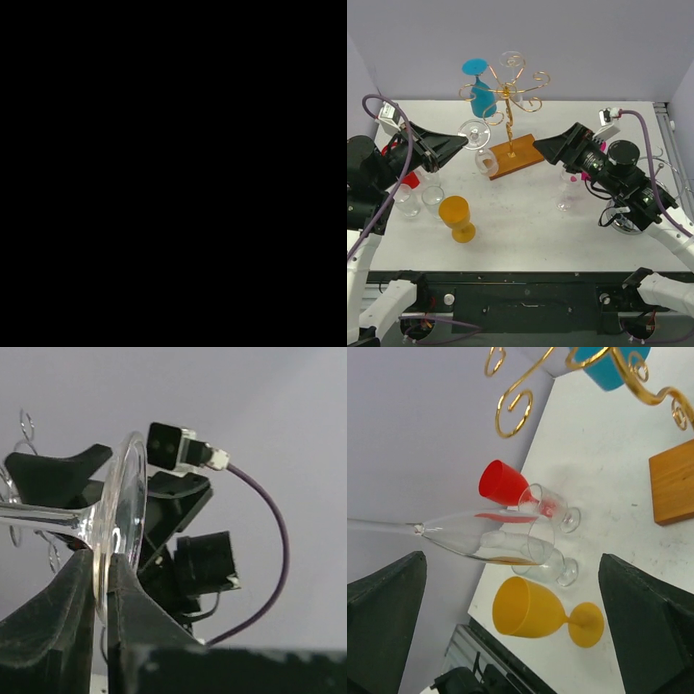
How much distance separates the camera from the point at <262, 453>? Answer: 35.7 in
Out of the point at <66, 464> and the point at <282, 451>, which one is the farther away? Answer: the point at <282, 451>
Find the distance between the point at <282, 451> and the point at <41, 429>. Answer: 18.9 in
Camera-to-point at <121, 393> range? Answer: 34.4 in
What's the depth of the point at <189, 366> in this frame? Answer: 34.3 in
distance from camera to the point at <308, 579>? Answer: 37.6 in
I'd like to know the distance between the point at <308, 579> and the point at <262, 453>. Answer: 10.8 in
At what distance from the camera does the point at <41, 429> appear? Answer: 34.8 in
